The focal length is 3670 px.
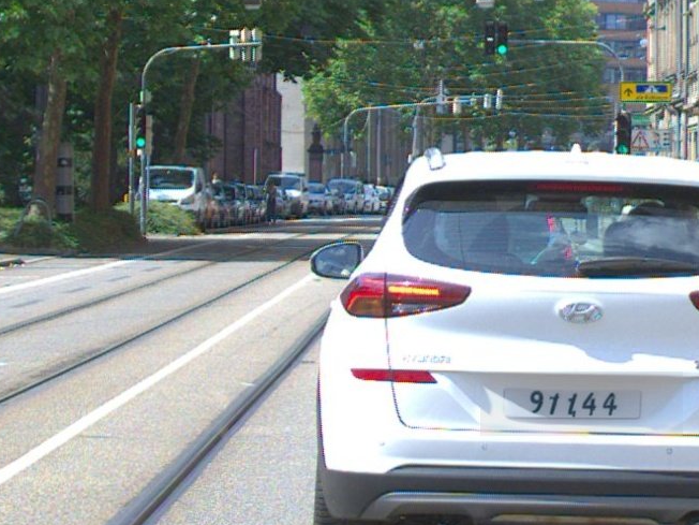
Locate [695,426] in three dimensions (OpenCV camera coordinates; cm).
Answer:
(115, 54, 1216)

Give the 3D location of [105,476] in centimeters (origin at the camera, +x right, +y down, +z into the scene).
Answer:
(-122, 106, 1856)

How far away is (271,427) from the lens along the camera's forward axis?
22508 mm

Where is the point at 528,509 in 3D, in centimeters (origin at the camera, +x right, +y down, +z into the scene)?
(59, 82, 1225)

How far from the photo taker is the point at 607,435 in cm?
1230

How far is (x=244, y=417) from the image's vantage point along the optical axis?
77.0 ft

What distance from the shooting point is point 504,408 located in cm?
1234

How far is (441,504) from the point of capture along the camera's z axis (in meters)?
12.3

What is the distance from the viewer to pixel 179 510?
16.9m

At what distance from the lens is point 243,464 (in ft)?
64.5

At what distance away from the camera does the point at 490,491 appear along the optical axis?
12285 millimetres

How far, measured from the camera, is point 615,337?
40.3 feet
